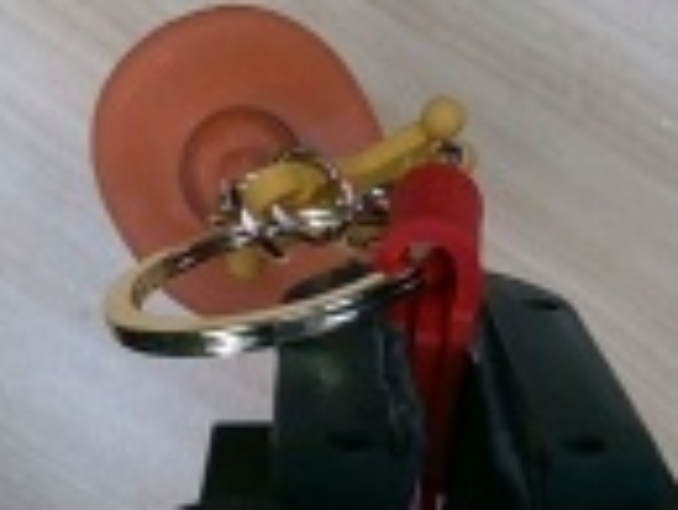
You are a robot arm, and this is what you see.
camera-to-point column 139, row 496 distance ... 10.0 inches.
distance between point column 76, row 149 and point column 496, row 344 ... 6.4 inches.
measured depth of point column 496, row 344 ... 3.9 inches.
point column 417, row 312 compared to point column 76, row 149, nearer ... Point column 417, row 312.
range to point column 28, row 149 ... 9.6 inches.
